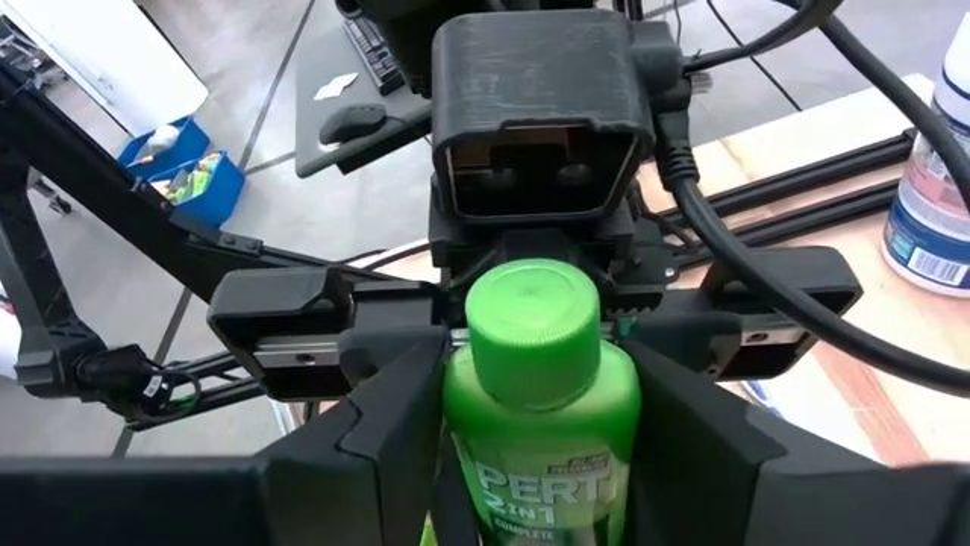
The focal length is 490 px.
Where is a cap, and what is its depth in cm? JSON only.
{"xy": [534, 298], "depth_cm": 8.0}
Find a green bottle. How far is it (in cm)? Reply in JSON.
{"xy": [540, 379], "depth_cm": 7.6}
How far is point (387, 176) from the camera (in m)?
2.344
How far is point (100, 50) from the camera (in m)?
3.242
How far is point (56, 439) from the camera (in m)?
2.021
